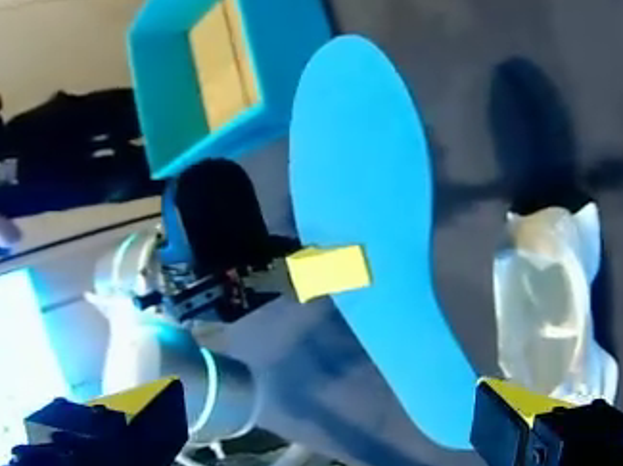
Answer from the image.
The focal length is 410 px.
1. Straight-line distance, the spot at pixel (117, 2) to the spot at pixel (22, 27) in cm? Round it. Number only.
63
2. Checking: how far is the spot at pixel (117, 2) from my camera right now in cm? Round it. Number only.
199
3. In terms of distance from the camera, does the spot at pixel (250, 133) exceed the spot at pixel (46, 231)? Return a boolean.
False
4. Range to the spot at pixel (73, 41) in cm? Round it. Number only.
181
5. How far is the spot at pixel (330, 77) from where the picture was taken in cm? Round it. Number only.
21
